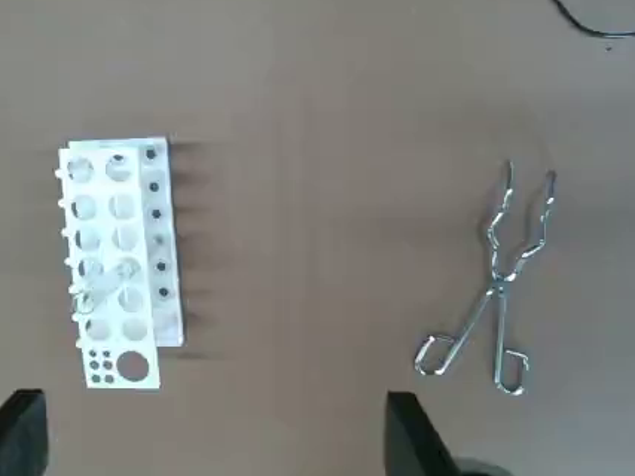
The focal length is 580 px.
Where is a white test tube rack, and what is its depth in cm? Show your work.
Pixel: (118, 261)
Endpoints: (111, 140), (131, 389)
Span in pixels = sqrt((131 - 111)^2 + (389 - 140)^2) = 250 px
Physical span ≈ 22.8 cm
Depth = focal length * physical span / span in pixels = 580 * 22.8 / 250 = 52.9 cm
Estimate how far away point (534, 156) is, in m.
0.532
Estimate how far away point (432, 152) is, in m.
0.543
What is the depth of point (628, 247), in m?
0.540
